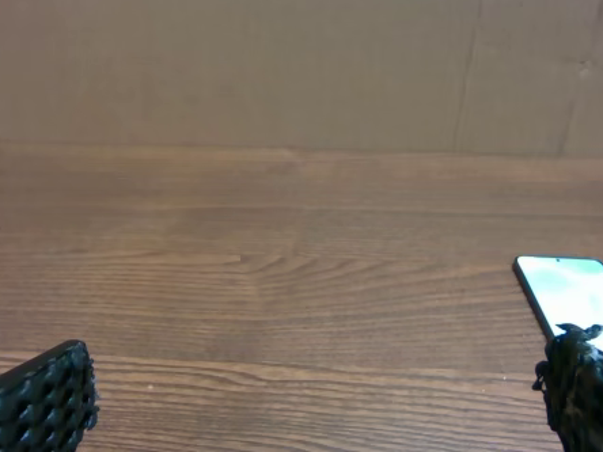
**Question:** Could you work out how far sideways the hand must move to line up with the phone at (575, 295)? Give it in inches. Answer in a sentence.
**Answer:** The side-to-side move that centers the gripper on the phone at (575, 295) is 8.4 in to the right.

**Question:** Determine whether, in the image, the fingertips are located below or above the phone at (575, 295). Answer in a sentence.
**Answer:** The fingertips appear below the phone at (575, 295) in the image.

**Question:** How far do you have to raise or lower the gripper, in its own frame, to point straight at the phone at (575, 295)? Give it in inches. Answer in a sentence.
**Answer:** The up/down offset of the phone at (575, 295) from the tool axis, in the end effector's frame, is 5.6 in down.

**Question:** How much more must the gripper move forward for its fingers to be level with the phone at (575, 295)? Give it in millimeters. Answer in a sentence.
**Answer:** In the pointing direction, the distance still to close between the jaws and the phone at (575, 295) is 212 mm.

